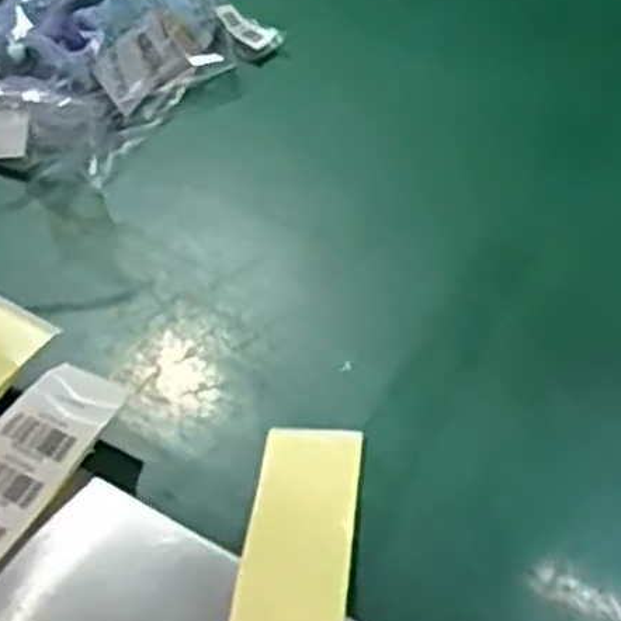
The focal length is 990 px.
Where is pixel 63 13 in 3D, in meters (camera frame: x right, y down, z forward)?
(-0.179, -0.218, 0.739)

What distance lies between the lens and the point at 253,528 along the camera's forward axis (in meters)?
0.514

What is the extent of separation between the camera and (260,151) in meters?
0.728

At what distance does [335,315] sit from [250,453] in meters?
0.105

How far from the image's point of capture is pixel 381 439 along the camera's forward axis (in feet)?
1.856

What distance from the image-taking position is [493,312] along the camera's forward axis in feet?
2.032

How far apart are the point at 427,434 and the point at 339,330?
0.301 ft

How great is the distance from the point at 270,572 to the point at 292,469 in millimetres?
62

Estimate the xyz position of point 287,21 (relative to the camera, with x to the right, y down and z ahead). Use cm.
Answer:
(-2.1, -25.1, 85.5)

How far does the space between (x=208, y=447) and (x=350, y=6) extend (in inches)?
18.40

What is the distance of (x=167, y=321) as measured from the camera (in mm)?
623

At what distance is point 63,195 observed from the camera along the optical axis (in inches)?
27.81

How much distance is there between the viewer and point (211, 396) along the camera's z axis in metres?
0.593

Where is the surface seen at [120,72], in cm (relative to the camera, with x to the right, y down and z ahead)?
(-13.8, -17.4, 73.8)

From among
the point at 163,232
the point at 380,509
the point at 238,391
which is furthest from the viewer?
the point at 163,232

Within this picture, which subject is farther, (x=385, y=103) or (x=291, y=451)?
(x=385, y=103)

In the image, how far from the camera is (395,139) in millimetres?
736

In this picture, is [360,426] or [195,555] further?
[195,555]

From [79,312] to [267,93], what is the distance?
243 mm

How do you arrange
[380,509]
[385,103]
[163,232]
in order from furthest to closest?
[385,103] > [163,232] > [380,509]

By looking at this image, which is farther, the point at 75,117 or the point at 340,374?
the point at 75,117

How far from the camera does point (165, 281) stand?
2.101 ft

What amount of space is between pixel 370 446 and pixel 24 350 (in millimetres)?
190
